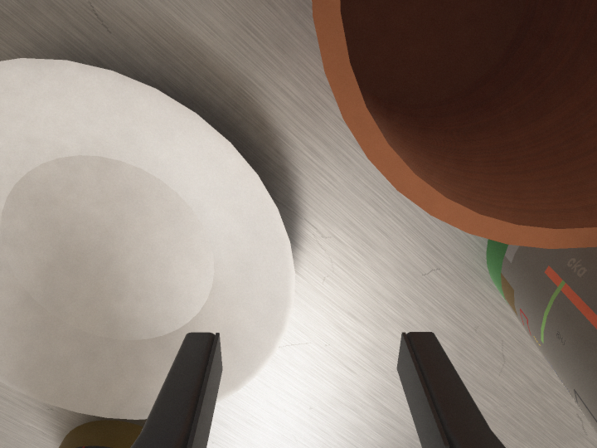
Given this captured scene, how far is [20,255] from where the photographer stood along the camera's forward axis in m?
0.170

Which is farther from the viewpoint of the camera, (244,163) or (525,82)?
(244,163)

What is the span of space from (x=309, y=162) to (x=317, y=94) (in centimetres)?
2.4

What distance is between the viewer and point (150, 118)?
132 millimetres

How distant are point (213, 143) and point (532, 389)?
187mm

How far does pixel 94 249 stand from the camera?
6.60 inches

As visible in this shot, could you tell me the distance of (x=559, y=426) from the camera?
20.8 cm

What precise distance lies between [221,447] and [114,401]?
0.070 meters

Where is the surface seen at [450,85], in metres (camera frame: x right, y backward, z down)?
(0.050, -0.135, -0.046)

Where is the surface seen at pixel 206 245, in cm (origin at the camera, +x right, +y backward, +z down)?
(-3.7, -16.5, 0.9)

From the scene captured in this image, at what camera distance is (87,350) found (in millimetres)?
187

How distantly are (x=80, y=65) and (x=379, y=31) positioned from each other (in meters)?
0.092

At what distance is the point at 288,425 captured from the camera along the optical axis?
0.706ft

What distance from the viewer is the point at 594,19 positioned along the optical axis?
0.303 ft

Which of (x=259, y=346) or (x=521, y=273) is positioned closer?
(x=521, y=273)

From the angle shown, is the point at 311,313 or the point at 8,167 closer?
the point at 8,167

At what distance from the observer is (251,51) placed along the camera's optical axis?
0.448 feet

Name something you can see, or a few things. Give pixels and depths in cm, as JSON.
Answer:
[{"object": "plate", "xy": [127, 241], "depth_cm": 16.6}]
